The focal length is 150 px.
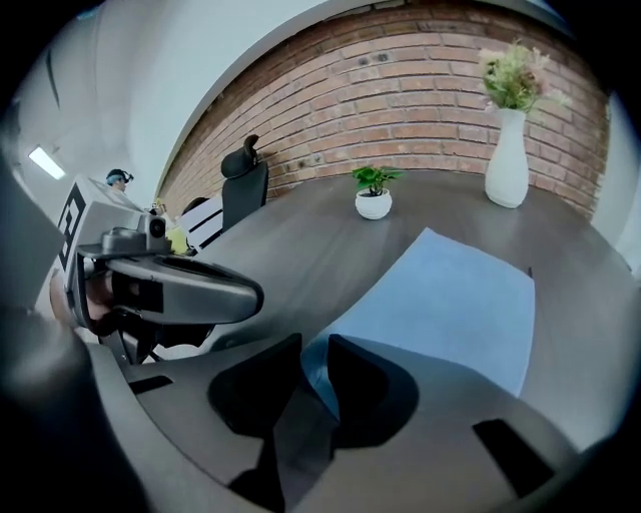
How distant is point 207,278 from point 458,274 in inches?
8.22

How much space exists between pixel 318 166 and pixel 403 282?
68.6 cm

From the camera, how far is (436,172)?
399 mm

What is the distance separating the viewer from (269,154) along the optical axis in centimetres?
69.5

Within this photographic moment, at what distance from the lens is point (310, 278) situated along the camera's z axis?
7.14 inches

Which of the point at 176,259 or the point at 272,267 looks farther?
the point at 272,267

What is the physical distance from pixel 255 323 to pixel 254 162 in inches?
26.04

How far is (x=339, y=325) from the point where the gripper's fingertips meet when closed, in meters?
0.033

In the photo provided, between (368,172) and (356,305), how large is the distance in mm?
180

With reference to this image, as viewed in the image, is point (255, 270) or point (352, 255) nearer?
point (352, 255)

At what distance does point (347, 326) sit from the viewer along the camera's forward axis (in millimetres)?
125

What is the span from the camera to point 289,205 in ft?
1.430

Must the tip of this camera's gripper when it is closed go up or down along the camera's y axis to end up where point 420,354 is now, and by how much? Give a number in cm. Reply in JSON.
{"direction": "down", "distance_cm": 2.2}

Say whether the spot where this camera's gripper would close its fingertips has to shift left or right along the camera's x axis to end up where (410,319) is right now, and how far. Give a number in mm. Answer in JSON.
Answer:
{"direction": "right", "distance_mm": 81}

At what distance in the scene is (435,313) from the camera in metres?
0.101

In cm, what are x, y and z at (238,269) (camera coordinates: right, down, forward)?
(-13.4, 1.4, 24.1)

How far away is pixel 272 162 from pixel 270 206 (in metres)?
0.426

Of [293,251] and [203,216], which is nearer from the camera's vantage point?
[293,251]

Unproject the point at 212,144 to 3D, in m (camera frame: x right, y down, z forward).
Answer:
(-0.740, -0.823, 0.784)

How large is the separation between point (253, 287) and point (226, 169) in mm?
890

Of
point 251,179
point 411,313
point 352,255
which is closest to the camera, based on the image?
point 411,313

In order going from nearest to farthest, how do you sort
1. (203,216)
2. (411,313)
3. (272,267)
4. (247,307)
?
(247,307) < (411,313) < (272,267) < (203,216)

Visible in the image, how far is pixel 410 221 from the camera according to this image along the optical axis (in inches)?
8.51

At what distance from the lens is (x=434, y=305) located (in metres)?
0.106

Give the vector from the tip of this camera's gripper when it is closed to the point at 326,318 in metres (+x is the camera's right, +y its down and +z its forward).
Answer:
(0.015, 0.000, 0.029)

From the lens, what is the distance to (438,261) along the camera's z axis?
0.139 metres

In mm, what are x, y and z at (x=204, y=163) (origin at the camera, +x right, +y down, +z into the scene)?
(-928, -801, 947)
